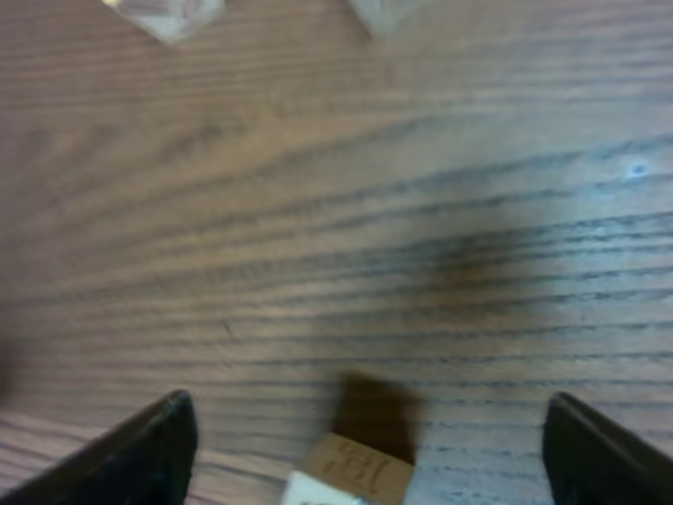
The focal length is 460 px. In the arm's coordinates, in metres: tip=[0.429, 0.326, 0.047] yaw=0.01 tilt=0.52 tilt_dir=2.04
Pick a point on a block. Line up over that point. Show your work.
Block: at (348, 474)
Spot straight below the gripper: (408, 364)
Error right in the picture ≈ -0.013 m
Error up in the picture ≈ -0.027 m
Picture right, in the arm's axes = (cos(yaw), sin(yaw)) = (cos(0.01), sin(0.01)) = (1.000, 0.010)
Picture up, in the arm's axes = (-sin(yaw), cos(yaw)) = (-0.010, 1.000)
Move = error right * picture right + error up * picture up = -0.013 * (1.000, 0.010) + (-0.027) * (-0.010, 1.000) = (-0.013, -0.027) m
Target = tip + move = (0.429, 0.326) + (-0.013, -0.027) = (0.416, 0.299) m
Length of the move = sqrt((-0.013)^2 + (-0.027)^2) = 0.030 m
Lined up before the move (within 0.02 m)? 0.030 >= 0.02, so no
